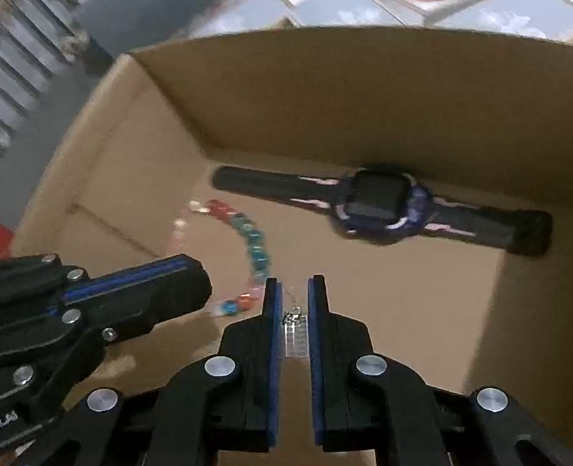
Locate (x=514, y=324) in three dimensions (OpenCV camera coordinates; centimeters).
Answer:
(11.0, 4.7, 16.1)

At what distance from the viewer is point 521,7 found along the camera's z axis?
0.753 ft

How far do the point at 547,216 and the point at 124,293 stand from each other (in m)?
0.195

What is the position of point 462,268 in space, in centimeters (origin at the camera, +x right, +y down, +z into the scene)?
(9.0, 2.0, 18.4)

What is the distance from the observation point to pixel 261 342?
9.0 centimetres

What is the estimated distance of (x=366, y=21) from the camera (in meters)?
0.294

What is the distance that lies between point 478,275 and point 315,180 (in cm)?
11.4

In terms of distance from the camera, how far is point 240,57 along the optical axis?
0.594ft

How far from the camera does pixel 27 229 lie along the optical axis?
0.189 m

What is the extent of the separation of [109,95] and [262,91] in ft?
0.330

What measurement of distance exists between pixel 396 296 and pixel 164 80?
7.71 inches

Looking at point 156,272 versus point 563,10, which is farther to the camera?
point 563,10

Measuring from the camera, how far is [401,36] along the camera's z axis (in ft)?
0.412

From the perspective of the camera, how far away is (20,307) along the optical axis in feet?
0.401

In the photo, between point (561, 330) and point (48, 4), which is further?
point (48, 4)

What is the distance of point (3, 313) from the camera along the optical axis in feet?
0.389

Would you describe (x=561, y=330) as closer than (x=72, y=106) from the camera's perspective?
Yes

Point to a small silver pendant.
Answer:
[296,337]
